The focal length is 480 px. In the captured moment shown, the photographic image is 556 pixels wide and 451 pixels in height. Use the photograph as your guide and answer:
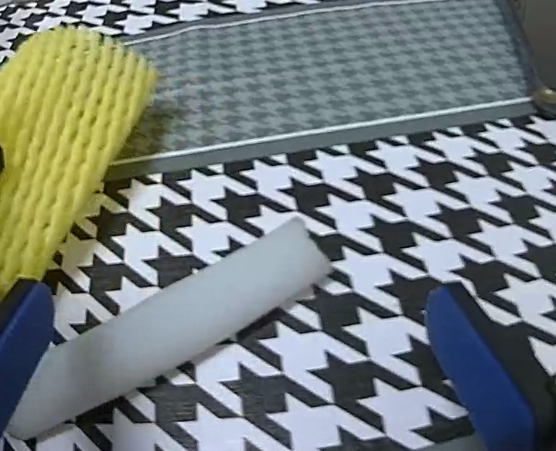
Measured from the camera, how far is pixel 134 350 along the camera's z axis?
12.7 cm

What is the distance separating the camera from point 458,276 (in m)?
0.143

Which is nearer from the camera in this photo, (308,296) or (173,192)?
(308,296)

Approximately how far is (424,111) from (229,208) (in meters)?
0.093

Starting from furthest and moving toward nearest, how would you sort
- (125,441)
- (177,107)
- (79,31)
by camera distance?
(177,107), (79,31), (125,441)

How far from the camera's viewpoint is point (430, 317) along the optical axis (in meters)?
0.118

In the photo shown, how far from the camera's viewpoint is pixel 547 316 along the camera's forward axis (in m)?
0.130

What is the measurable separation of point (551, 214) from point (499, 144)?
1.52 inches

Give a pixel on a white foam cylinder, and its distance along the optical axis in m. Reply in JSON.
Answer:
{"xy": [175, 327], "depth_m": 0.131}

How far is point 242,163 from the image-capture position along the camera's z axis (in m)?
0.183

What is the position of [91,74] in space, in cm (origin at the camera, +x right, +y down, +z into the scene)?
(-7.4, -5.8, 17.0)

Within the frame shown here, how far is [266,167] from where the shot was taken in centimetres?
18.0

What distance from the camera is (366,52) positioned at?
22.2cm

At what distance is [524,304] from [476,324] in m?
0.050

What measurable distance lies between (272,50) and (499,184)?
133 millimetres

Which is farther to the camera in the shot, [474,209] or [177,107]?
[177,107]

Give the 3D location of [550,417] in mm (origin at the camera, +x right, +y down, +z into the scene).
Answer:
(48, 36, 69)

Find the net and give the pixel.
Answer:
(61, 149)

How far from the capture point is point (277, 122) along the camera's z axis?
196mm
